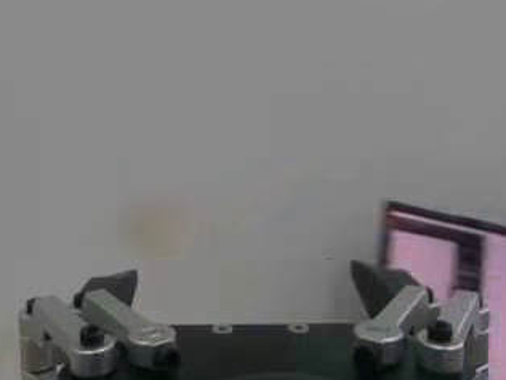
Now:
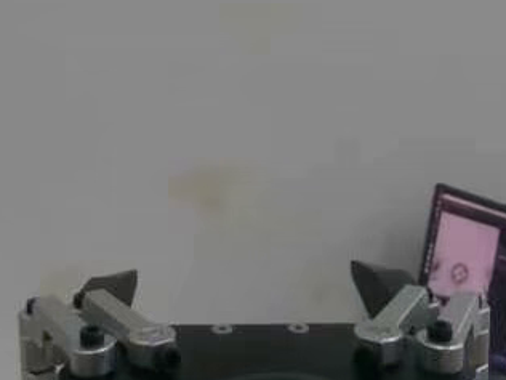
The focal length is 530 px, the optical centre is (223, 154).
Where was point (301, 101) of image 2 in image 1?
[239, 125]
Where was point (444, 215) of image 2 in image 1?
[395, 233]
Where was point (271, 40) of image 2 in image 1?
[202, 64]
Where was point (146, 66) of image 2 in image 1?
[68, 100]
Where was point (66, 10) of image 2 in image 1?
out of view
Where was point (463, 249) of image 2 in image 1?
[419, 266]
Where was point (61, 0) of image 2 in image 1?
out of view
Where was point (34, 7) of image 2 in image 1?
out of view
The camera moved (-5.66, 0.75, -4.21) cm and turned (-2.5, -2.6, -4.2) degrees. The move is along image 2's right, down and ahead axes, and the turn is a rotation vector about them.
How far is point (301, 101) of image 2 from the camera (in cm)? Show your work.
Same point in image 1: (239, 125)
Lens distortion: small
Corrected for the turn = (239, 125) rotated by (2.5, 2.6, 4.2) degrees = (266, 104)
Parallax in x = 266 - 301 = -35 px
Pixels from centre = 266 - 223 = 43 px
Depth = (focal length * move right - pixels from centre * move ahead) / parallax = (530 * (-5.66) - 43 * (-4.21)) / (-35) = (-2999.8 - (-181.03)) / (-35) = -2818.77 / (-35) = 80.5 cm
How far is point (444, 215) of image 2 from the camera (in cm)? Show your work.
Same point in image 1: (395, 233)
Lens distortion: small
Corrected for the turn = (395, 233) rotated by (2.5, 2.6, 4.2) degrees = (415, 224)
Parallax in x = 415 - 444 = -29 px
Pixels from centre = 415 - 223 = 192 px
Depth = (focal length * move right - pixels from centre * move ahead) / parallax = (530 * (-5.66) - 192 * (-4.21)) / (-29) = (-2999.8 - (-808.32)) / (-29) = -2191.48 / (-29) = 75.6 cm
